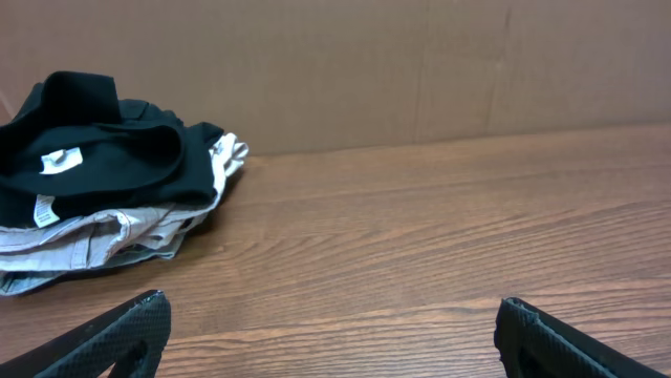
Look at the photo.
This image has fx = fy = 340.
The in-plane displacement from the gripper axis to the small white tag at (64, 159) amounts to 23.6 centimetres left and 3.3 centimetres down.
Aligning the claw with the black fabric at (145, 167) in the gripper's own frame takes 17.6 centimetres left and 4.7 centimetres down.
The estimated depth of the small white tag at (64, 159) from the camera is 29.3 centimetres.
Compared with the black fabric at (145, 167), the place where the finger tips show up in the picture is lower.
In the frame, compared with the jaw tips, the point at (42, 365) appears lower.
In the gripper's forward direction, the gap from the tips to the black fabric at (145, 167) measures 21.8 centimetres.
